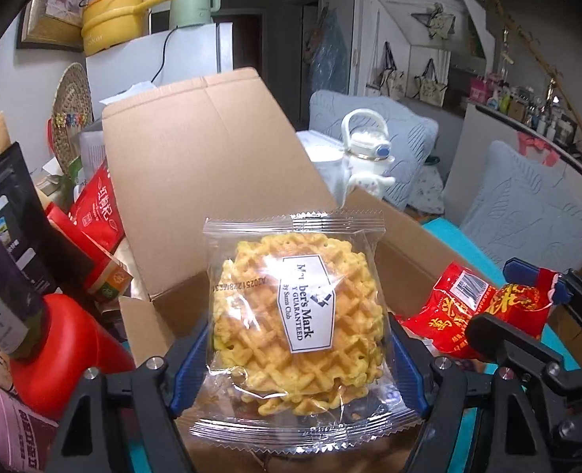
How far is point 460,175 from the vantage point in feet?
4.398

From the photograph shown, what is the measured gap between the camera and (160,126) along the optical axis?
0.228 metres

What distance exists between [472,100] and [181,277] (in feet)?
6.003

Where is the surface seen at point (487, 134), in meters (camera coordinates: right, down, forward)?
(1.233, -0.666, 1.049)

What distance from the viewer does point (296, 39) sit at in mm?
2168

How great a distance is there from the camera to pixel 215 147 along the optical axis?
0.809 feet

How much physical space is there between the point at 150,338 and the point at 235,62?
3788 mm

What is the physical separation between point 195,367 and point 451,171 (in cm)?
186.9

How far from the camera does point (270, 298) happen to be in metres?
0.094

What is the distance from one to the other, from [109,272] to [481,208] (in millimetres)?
795

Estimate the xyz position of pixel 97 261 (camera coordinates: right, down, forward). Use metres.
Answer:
(-0.185, 0.021, 0.176)

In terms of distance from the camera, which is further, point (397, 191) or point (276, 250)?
point (397, 191)

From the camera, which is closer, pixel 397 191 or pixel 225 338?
pixel 225 338

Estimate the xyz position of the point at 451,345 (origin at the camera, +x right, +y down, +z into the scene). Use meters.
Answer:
(0.091, 0.061, 0.105)

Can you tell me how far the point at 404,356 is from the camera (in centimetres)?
7.5

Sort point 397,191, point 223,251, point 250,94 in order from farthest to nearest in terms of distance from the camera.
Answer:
point 397,191
point 250,94
point 223,251

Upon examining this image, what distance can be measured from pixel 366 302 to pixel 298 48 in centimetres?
306.7

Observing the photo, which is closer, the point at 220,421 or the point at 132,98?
the point at 220,421

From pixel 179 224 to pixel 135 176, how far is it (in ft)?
0.242

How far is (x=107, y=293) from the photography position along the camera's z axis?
190mm

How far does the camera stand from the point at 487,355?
0.070m

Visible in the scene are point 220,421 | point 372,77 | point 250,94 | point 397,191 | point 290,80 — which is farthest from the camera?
point 290,80

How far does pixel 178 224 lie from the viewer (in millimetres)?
211
